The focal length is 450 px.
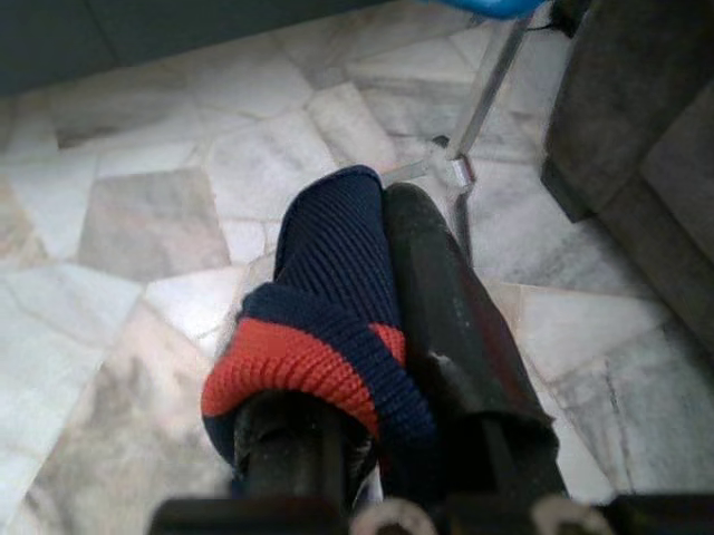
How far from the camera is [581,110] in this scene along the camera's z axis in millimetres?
763

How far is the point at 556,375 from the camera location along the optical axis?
772 mm

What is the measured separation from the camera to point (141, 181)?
948 millimetres

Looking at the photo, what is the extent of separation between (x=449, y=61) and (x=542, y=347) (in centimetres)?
72.9

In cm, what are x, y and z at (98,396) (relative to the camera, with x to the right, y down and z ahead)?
(-43.0, 22.5, 74.3)

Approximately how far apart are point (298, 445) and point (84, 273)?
935 millimetres

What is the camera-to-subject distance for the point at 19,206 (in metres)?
0.918

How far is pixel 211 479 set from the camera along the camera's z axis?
0.683 meters

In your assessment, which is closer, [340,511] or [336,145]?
[340,511]

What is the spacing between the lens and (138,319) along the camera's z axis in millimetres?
808

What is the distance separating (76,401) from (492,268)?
76.5 centimetres

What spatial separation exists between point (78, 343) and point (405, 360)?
2.912ft

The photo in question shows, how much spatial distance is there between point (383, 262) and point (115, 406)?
0.816 meters

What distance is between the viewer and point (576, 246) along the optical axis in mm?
884

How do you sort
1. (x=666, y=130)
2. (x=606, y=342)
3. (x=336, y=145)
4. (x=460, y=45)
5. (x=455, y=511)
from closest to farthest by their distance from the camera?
(x=455, y=511) → (x=666, y=130) → (x=606, y=342) → (x=336, y=145) → (x=460, y=45)

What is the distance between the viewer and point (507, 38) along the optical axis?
0.393 metres

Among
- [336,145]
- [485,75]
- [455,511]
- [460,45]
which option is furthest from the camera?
[460,45]

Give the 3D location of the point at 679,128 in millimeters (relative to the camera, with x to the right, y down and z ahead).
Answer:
(411, -169, 572)

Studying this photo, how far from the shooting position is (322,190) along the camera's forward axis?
8.0cm

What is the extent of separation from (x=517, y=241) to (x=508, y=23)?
0.561 meters

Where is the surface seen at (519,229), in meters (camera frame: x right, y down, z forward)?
(0.324, -0.064, 0.901)

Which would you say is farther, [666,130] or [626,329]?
[626,329]

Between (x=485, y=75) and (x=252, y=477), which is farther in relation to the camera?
(x=485, y=75)
